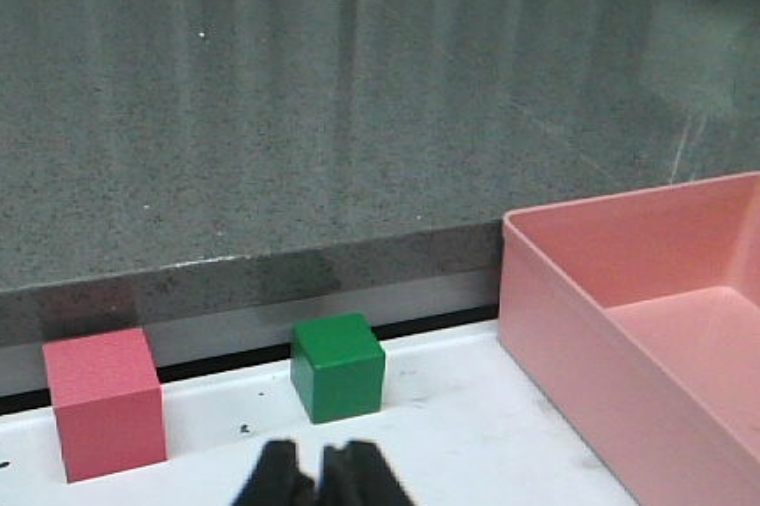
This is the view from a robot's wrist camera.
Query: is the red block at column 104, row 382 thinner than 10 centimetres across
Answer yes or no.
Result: Yes
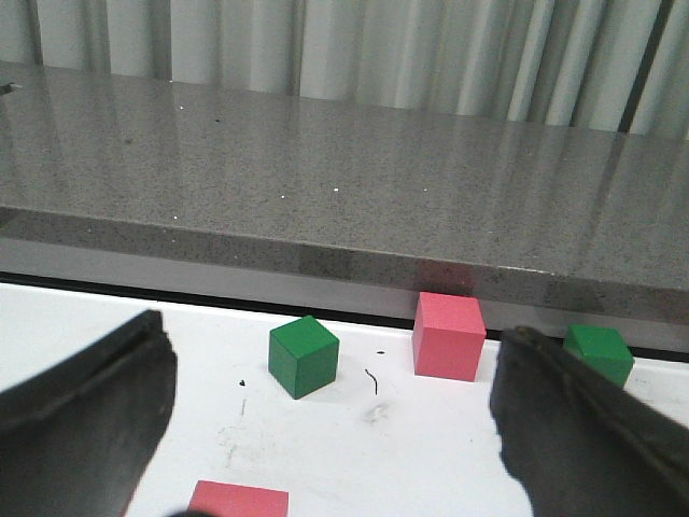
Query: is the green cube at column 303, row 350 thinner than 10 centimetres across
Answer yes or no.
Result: Yes
